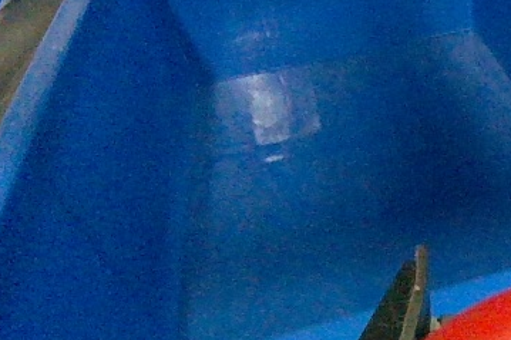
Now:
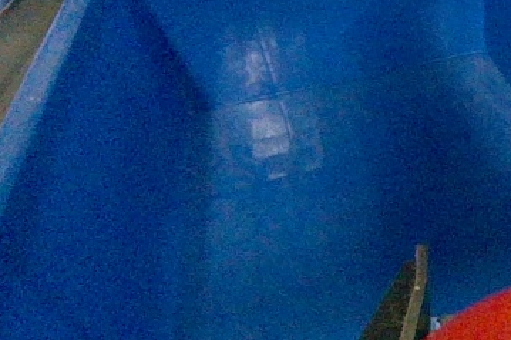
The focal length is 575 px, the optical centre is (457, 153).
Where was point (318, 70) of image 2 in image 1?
[315, 45]
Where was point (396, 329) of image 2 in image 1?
on the gripper
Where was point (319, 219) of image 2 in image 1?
[315, 178]
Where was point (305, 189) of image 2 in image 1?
[302, 152]
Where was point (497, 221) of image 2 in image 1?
[481, 177]
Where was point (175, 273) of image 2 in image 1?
[181, 223]
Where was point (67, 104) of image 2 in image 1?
[85, 56]
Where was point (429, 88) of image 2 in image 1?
[420, 62]
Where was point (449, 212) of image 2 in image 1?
[436, 170]
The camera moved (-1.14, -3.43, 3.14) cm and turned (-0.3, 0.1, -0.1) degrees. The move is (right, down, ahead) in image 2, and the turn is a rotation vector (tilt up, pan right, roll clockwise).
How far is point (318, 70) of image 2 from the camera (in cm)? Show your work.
In image 1: (315, 45)
Lens distortion: small
With the camera's turn undone = (315, 45) rotated by (0.3, -0.1, 0.1) degrees = (314, 42)
Parallax in y = 42 - 70 = -28 px
Pixels from centre = 42 - 153 = -111 px
Depth = (focal length · move down - pixels from centre · move ahead) / parallax = (575 · (-3.43) - (-111) · 3.14) / (-28) = (-1972.25 - (-348.54)) / (-28) = -1623.71 / (-28) = 58.0 cm
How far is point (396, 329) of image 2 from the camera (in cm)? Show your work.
In image 1: it moves with the camera, so can't triangulate
Depth by eye ≈ 7.8 cm
